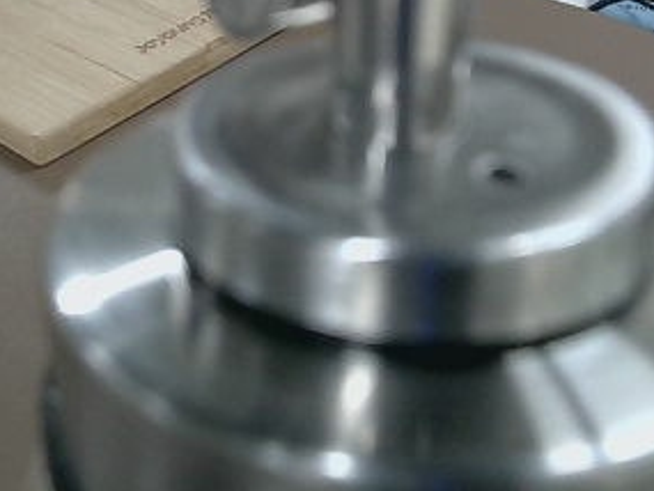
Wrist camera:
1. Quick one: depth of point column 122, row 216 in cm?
around 21 centimeters
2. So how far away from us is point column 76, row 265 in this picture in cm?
around 20 centimeters
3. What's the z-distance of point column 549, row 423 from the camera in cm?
around 17 centimeters
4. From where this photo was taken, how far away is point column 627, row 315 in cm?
around 20 centimeters
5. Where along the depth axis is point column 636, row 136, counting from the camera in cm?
around 20 centimeters
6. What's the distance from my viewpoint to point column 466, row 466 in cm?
around 16 centimeters
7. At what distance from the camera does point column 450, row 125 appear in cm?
around 18 centimeters
